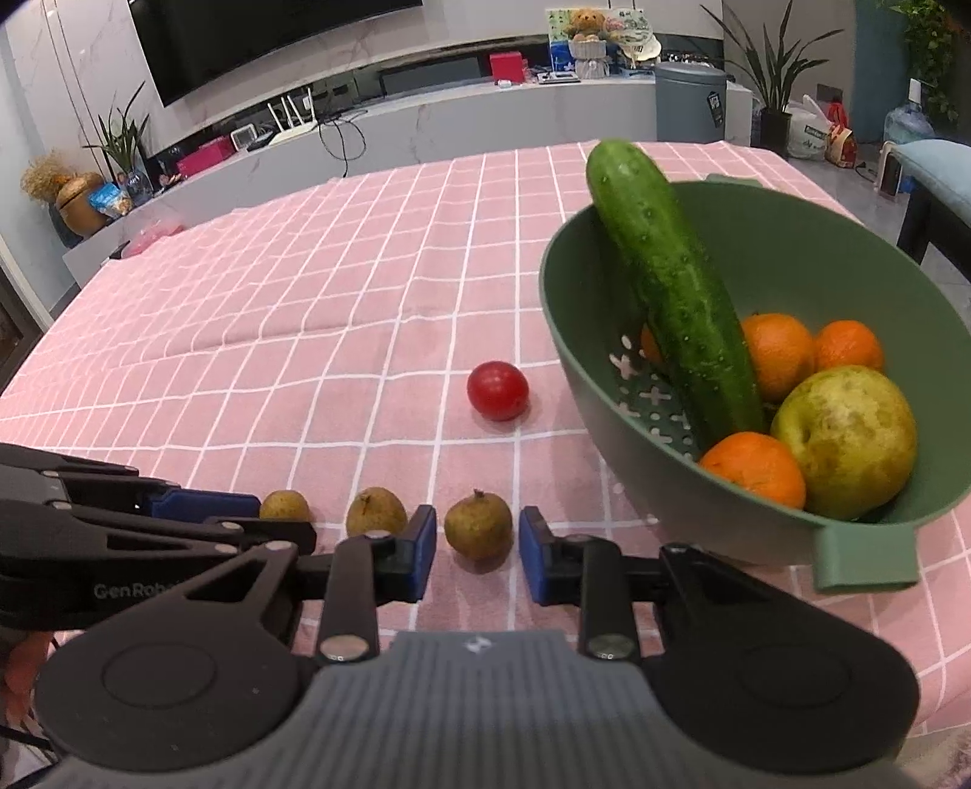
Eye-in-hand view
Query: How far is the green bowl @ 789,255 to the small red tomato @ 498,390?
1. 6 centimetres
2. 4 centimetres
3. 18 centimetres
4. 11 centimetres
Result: 3.
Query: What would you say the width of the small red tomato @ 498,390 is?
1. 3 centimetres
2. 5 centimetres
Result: 1.
